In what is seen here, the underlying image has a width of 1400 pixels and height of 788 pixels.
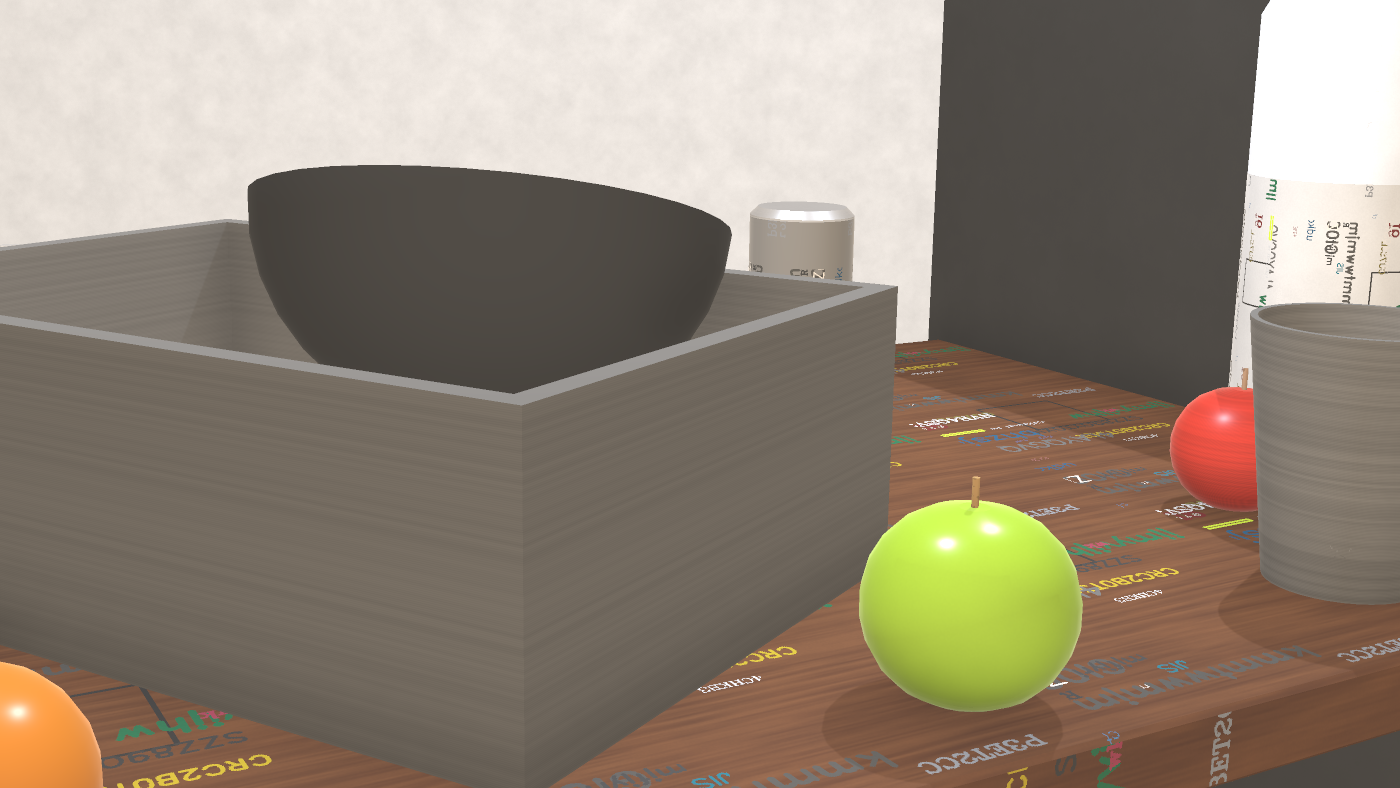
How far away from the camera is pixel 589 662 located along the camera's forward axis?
0.507m

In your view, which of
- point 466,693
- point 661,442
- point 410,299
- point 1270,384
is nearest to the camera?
point 466,693

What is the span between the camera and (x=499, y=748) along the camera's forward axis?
1.595 feet

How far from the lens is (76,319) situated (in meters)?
0.776

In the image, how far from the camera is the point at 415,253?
564 millimetres

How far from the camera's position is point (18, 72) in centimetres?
314.6

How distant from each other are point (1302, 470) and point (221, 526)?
0.415 m

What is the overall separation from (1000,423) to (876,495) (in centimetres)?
29.1

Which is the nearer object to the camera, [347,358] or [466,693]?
[466,693]

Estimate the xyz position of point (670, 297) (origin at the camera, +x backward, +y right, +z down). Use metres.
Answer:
(-0.605, -0.011, -0.035)

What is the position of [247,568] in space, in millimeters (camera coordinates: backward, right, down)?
(-526, -144, 56)

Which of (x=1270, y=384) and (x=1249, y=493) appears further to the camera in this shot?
(x=1249, y=493)

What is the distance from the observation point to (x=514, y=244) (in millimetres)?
564

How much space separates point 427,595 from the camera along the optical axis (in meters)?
0.489

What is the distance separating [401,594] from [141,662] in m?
0.124

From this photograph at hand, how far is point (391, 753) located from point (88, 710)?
0.112 m

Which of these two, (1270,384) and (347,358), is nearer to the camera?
(347,358)

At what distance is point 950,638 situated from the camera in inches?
20.59

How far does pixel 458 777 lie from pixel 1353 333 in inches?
17.25

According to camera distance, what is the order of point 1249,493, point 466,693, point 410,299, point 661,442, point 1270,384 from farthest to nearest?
point 1249,493, point 1270,384, point 410,299, point 661,442, point 466,693

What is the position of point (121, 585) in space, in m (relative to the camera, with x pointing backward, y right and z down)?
(-0.559, -0.196, 0.065)

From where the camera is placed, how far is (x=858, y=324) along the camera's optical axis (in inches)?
25.55

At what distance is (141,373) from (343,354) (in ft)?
0.280
